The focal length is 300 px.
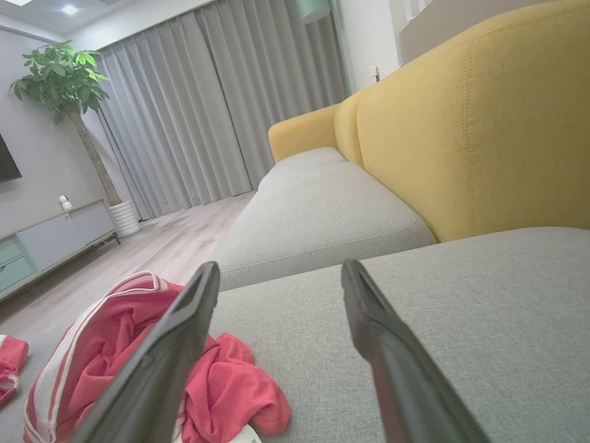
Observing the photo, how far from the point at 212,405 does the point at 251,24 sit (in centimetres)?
396.4

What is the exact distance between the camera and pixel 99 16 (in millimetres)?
3282

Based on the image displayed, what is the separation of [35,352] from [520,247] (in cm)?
75.9

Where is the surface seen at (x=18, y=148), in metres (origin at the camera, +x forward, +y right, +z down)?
(2.514, -2.432, -0.650)

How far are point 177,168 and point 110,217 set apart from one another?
114.9cm

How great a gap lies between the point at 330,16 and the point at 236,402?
3.97 meters

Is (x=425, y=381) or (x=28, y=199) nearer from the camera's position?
(x=425, y=381)

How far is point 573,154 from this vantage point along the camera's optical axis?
1.723 feet

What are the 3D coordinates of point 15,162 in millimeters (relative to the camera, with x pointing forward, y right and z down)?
(2437, -2393, -512)

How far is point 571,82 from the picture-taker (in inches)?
19.60

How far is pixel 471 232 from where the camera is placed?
0.60 meters

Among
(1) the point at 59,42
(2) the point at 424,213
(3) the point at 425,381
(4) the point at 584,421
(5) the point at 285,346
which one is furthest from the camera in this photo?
(1) the point at 59,42

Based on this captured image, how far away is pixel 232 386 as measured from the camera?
23.5cm

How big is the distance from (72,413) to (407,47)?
184.2 cm

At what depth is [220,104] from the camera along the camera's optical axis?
3.68 m

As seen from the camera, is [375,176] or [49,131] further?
[49,131]

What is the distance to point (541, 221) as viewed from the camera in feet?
1.82

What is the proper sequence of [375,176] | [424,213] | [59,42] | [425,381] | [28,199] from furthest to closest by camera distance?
[59,42] → [28,199] → [375,176] → [424,213] → [425,381]

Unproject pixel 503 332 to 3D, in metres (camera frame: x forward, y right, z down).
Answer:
(0.267, 0.183, 0.098)

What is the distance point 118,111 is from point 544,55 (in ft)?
13.89

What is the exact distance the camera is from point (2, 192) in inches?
89.33

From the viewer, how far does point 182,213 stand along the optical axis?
384.1 centimetres

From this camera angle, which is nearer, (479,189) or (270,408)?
(270,408)
